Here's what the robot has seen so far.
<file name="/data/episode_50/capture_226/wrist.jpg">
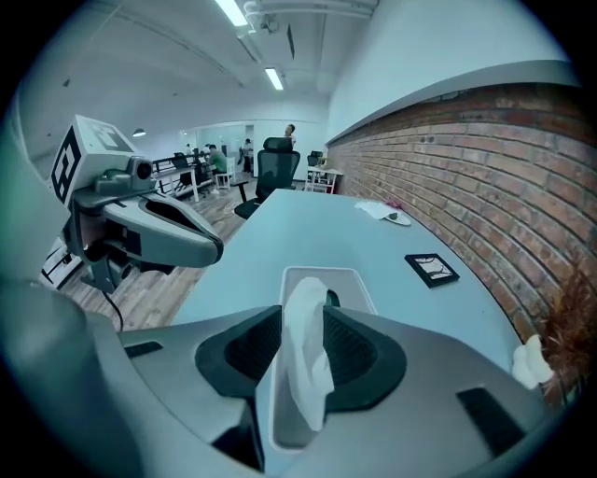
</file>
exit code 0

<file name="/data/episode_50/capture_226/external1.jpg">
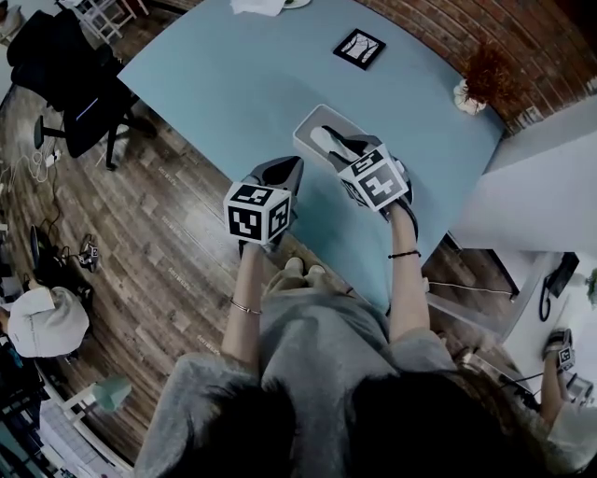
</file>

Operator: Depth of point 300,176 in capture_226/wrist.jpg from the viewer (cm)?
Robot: Around 443 cm.
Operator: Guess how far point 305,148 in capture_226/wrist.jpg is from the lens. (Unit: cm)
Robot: It's roughly 401 cm from the lens.
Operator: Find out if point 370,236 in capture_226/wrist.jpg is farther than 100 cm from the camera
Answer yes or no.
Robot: No
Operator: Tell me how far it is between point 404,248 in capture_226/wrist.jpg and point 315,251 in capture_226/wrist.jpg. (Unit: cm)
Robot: Around 29 cm.
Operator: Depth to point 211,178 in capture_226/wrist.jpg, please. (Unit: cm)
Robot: I'd estimate 333 cm.
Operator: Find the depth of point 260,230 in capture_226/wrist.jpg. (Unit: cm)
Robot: The camera is 41 cm from point 260,230 in capture_226/wrist.jpg.
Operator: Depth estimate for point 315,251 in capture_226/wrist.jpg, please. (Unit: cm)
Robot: Roughly 34 cm.
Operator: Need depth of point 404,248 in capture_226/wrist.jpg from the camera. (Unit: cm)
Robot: The camera is 39 cm from point 404,248 in capture_226/wrist.jpg.
